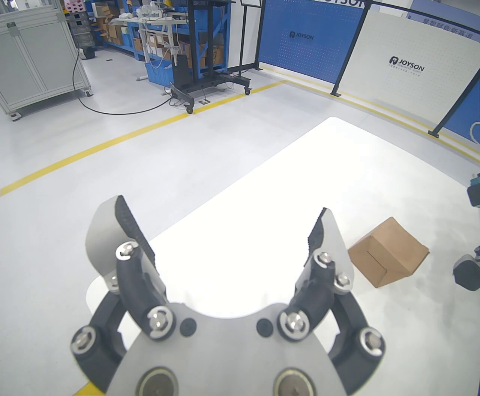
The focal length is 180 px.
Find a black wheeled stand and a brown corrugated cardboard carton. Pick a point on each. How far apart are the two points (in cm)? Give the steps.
Black wheeled stand: pixel (212, 78), depth ≈ 227.0 cm
Brown corrugated cardboard carton: pixel (387, 255), depth ≈ 28.3 cm
Offset in the image plane ≈ 173.8 cm
Depth offset = 227.0 - 28.3 = 198.7 cm
Total distance = √(offset in the image plane² + depth offset²) = √(173.8² + 198.7²) = 264.0 cm
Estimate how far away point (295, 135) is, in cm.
181.1
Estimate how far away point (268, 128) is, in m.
1.865
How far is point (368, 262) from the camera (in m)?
0.317
